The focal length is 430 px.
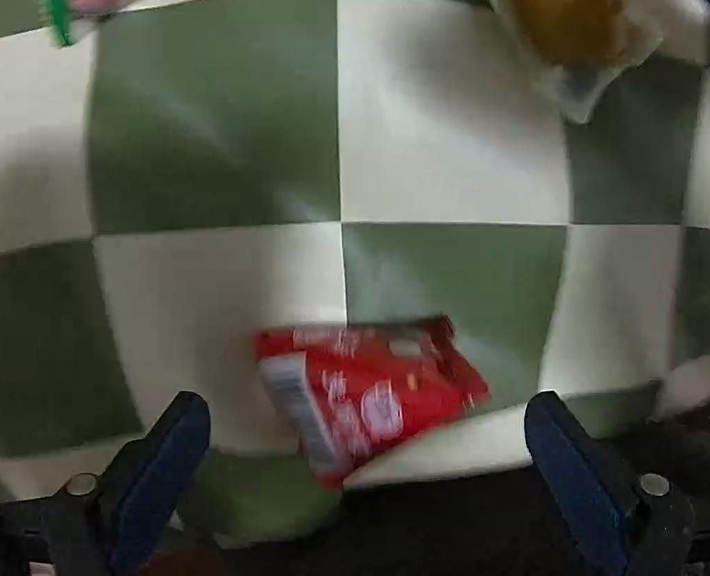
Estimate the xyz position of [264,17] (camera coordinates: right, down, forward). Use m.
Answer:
(-0.034, -0.099, 0.132)

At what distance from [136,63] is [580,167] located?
0.188 m

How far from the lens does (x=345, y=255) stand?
0.161 metres

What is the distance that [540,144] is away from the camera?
159mm

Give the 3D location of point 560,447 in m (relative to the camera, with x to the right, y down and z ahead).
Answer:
(0.048, 0.039, 0.088)

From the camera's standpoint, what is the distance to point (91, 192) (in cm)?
13.8

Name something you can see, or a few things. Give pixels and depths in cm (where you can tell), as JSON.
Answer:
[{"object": "red snack packet", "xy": [362, 395]}, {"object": "checked table", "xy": [216, 115], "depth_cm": 13.9}]

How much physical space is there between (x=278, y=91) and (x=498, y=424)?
17.6 cm

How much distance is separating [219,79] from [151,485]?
5.18 inches

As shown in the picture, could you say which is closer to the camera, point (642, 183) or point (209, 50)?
point (209, 50)

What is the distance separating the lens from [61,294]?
0.145 m

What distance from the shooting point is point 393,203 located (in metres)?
0.157

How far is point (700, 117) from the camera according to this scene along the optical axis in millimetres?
162

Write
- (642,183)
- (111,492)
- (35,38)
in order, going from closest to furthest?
(111,492)
(35,38)
(642,183)

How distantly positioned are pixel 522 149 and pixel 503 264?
0.160 feet

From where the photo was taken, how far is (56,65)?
121mm

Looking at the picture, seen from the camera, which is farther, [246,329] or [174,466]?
[246,329]

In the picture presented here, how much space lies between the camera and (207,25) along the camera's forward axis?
129 mm
